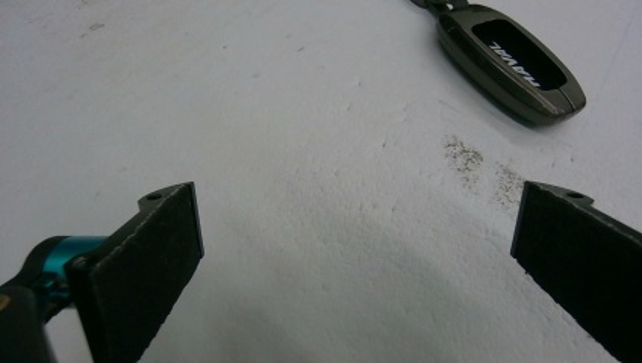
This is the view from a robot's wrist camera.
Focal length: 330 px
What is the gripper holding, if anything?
The gripper is open and isn't holding anything.
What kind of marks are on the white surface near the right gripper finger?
Dark, speckled smudges
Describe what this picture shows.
Two black gripper fingers are open over a white, slightly marked surface, with a dark Haval key fob lying at the upper right.
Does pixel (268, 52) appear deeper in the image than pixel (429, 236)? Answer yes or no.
yes
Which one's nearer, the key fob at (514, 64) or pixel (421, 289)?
pixel (421, 289)
